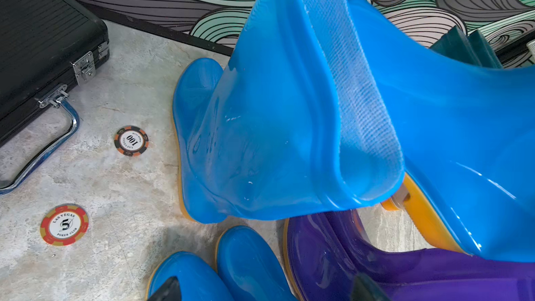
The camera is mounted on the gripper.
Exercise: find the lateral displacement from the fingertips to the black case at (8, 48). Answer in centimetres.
25.5 cm to the left
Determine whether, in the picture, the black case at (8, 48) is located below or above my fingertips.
above
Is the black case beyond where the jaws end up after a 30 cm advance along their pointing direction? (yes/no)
no
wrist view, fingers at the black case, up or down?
up
